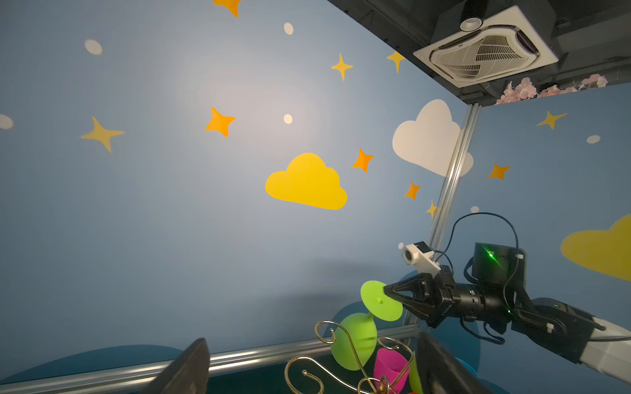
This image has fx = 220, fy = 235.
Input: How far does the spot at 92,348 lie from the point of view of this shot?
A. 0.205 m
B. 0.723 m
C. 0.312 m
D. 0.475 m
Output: D
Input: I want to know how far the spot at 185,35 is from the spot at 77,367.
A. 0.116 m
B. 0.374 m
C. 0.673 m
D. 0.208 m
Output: C
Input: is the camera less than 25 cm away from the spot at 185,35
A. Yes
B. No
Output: B
